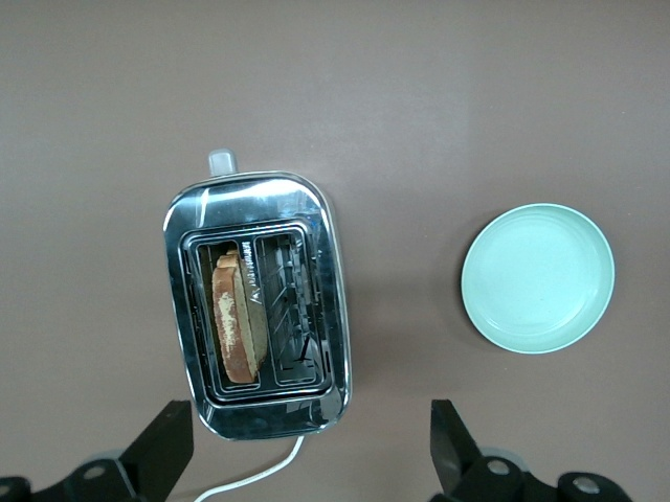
**What does the arm have to do, in the gripper's frame, to bring its fingertips to the toaster seen at <270, 219>? Report lengths in centimetres. A rough figure will do. Return JSON. Use signs: + is right and up and forward.**
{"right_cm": -5, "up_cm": 8, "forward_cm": 19}

**From the tips of the fingers, how far is it to the bread slice seen at <243, 345>? Report lengths in centimetres. A rough figure will do. Return JSON.**
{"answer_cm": 17}

